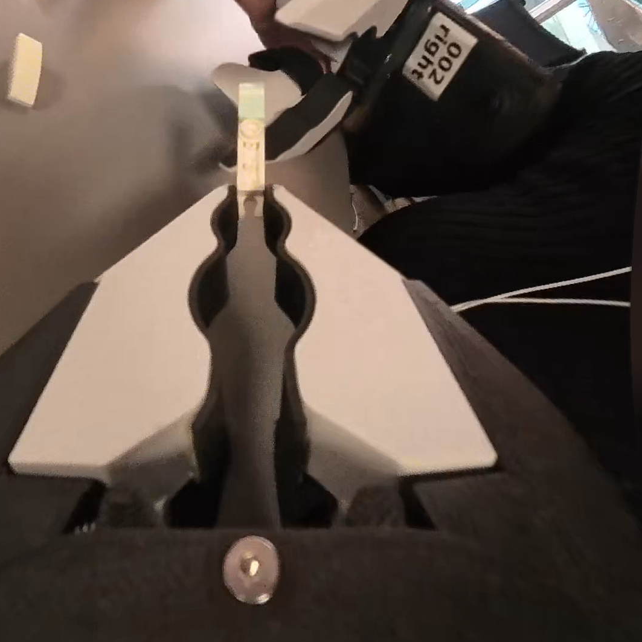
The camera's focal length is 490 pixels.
camera distance: pixel <299, 91> less than pixel <127, 117>? Answer yes or no. -> No
Tell me how far into the scene pixel <129, 47> sits, measured from the camera. -> 0.208 m
Depth to pixel <269, 603>, please. -> 0.054 m
Which sits in front relative to the camera, pixel <286, 513> or pixel <203, 357>? -> Pixel <203, 357>
